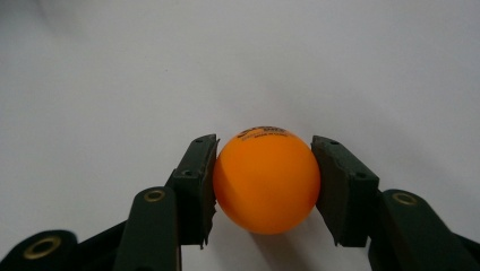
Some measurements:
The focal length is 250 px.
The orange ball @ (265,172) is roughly 3.5 cm across.
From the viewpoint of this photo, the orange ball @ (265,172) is 7.2 cm away.
